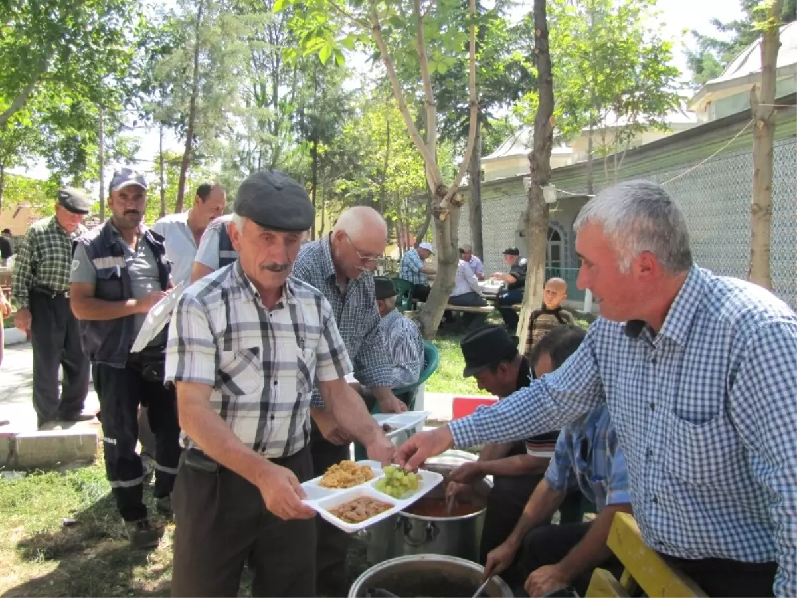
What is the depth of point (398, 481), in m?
2.520
